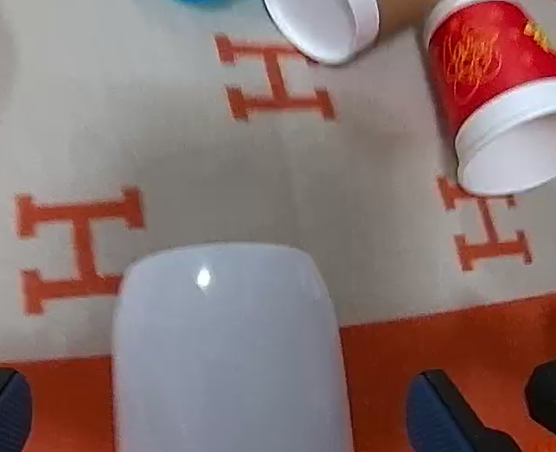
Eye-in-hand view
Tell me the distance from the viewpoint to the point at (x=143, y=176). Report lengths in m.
0.19 m
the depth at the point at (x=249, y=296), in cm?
13 cm
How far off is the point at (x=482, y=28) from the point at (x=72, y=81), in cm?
17 cm
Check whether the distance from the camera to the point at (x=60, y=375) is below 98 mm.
No
